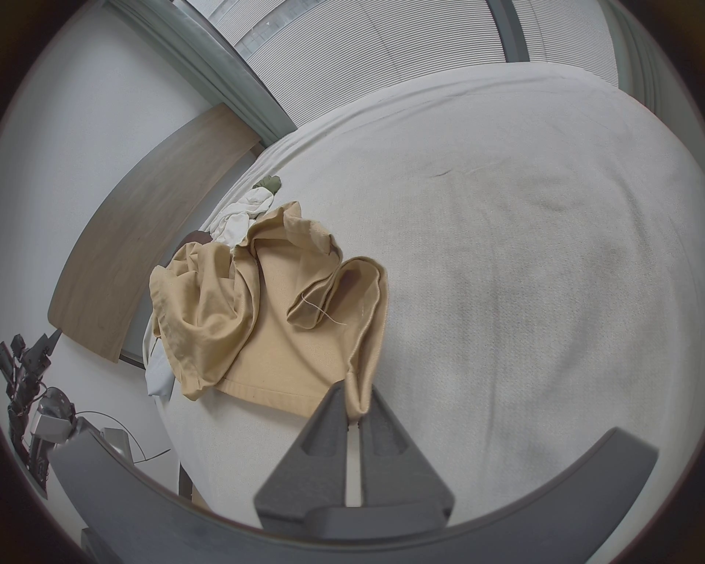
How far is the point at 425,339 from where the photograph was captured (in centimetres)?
11.5

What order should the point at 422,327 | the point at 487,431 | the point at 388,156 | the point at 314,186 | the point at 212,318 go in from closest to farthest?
the point at 487,431 → the point at 422,327 → the point at 212,318 → the point at 388,156 → the point at 314,186

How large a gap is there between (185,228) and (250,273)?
37.07 inches

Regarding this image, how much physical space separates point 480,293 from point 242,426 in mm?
238

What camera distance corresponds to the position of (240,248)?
181 mm

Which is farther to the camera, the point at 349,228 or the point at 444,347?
the point at 349,228

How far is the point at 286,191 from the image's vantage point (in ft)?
1.229

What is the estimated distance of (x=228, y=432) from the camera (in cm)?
14.7

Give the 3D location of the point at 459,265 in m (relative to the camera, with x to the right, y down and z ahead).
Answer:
(0.077, -0.012, 0.125)

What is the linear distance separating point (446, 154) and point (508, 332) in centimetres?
21.1

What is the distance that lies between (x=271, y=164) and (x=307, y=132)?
24.7cm

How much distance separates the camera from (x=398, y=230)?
0.169 metres

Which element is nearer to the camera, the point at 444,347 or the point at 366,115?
the point at 444,347

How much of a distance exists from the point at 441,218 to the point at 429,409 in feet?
0.476

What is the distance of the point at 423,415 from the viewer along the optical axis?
0.303ft

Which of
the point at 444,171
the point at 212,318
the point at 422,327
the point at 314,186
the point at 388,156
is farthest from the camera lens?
the point at 314,186

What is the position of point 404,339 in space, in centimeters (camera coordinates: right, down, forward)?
(3.5, 3.8, 12.2)

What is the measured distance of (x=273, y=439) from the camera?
126mm

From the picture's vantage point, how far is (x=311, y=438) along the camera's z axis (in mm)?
52

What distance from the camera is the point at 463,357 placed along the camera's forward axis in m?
0.097

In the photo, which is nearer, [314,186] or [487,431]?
[487,431]

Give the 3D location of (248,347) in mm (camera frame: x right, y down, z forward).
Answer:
(-94, 59, 154)

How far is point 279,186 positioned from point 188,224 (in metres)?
0.718
